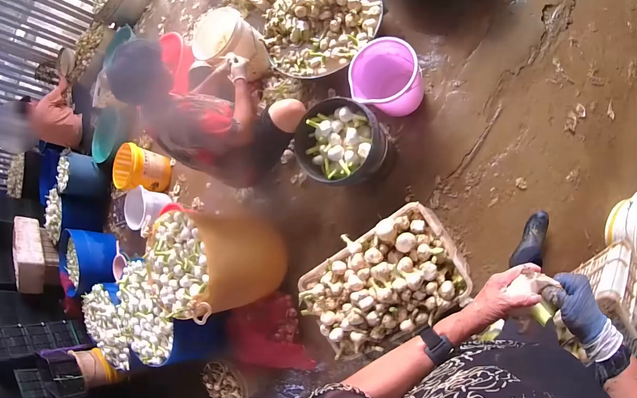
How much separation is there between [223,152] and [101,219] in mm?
1901

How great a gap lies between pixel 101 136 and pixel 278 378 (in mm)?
2133

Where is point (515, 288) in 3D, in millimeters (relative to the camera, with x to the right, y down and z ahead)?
(277, 136, 381)

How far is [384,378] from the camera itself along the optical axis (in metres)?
0.359

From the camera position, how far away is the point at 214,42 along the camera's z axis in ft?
4.581

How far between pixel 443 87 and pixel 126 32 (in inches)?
101.97

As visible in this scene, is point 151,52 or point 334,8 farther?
point 334,8

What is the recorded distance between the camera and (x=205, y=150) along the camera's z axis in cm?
102.9

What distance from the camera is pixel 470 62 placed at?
1.079m

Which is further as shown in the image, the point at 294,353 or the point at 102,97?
the point at 102,97

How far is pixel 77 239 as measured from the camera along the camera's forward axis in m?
1.725

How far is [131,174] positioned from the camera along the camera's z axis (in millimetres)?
1553

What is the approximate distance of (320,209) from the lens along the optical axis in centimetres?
133.0

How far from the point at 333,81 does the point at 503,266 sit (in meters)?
1.049

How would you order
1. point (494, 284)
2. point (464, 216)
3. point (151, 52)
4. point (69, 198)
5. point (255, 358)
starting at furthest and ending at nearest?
point (69, 198)
point (255, 358)
point (464, 216)
point (151, 52)
point (494, 284)

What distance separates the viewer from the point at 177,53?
1.649 metres

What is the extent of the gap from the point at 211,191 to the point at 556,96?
1720 millimetres

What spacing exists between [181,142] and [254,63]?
648 millimetres

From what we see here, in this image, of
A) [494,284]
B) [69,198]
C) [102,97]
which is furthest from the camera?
[102,97]

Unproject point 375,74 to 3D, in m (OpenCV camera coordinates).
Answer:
(0.212, -0.458, 1.102)

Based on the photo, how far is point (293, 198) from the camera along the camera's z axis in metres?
1.399

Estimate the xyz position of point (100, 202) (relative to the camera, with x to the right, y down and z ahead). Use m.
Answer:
(-1.807, 0.083, 2.211)
